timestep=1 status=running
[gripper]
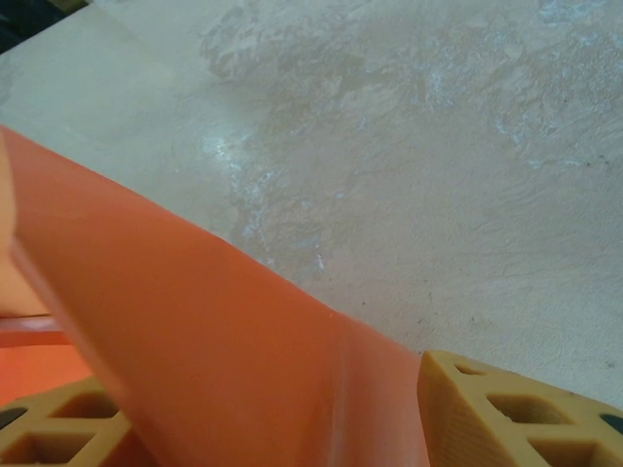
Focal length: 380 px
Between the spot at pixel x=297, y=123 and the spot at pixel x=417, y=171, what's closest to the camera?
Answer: Going with the spot at pixel x=417, y=171.
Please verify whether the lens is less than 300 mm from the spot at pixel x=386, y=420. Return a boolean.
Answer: true
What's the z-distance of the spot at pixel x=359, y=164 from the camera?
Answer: Maybe 257 mm.
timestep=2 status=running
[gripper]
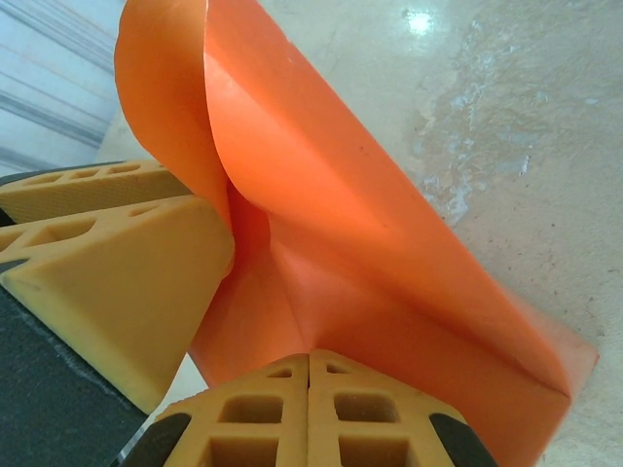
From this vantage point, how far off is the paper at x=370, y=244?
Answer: Estimated at 76 mm.
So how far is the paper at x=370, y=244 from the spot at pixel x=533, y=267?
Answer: The distance is about 174 mm.
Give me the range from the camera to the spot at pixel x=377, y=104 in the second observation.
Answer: It's roughly 297 mm from the lens.
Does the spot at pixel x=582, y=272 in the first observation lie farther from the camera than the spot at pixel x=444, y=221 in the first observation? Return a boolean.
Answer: false
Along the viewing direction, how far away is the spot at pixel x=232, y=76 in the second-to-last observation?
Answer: Roughly 332 mm.
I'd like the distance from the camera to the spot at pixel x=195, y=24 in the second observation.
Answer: About 81 mm from the camera.
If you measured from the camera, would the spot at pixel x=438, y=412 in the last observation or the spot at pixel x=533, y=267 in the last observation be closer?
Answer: Pretty sure it's the spot at pixel x=438, y=412 in the last observation.
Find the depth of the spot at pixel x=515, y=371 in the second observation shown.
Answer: Maybe 81 mm.
